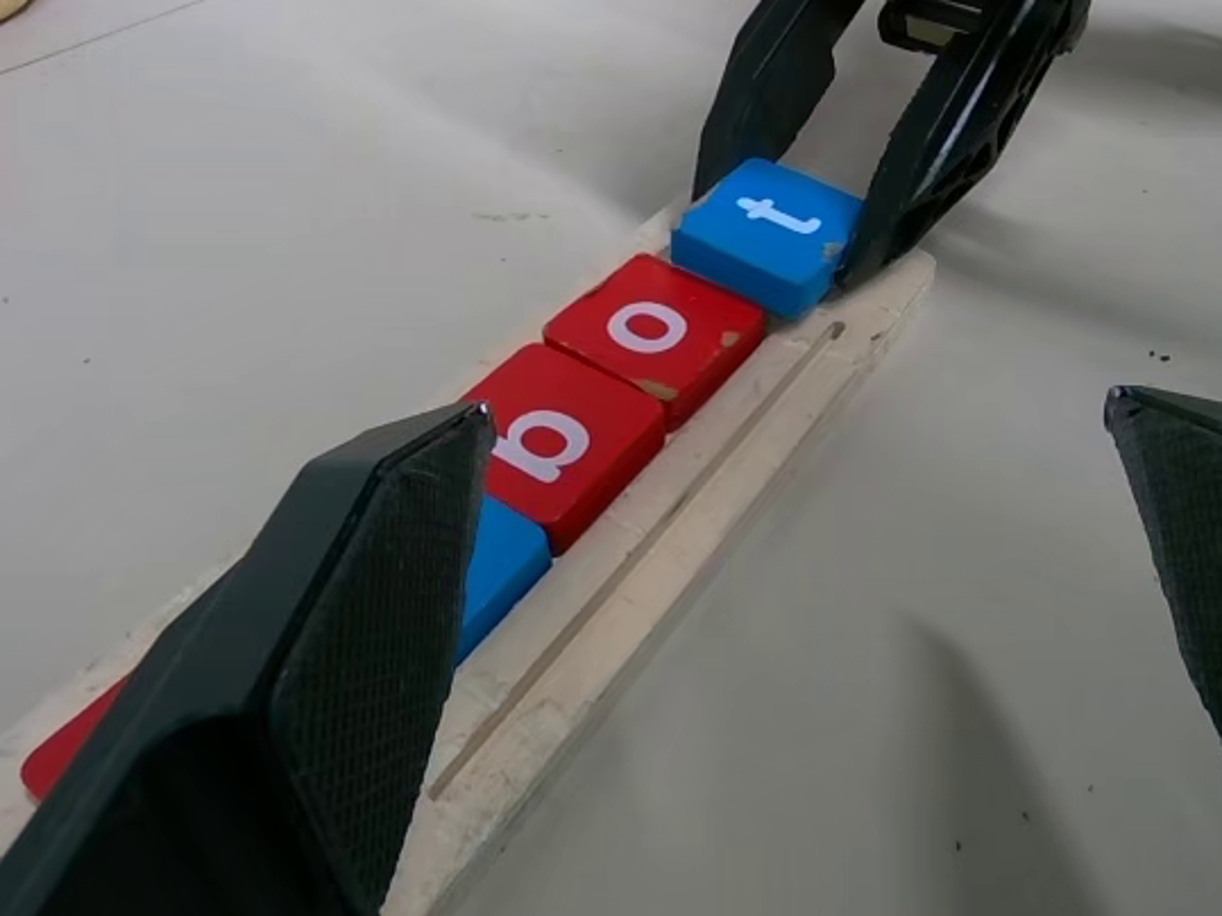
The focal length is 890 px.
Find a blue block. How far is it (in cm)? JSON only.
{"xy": [767, 234], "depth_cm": 17.9}
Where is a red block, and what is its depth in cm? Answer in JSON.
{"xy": [663, 329], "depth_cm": 16.8}
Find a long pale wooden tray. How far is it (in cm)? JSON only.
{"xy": [547, 672], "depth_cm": 12.7}
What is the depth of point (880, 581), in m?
0.141
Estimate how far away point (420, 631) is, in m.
0.079
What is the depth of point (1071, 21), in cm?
18.6
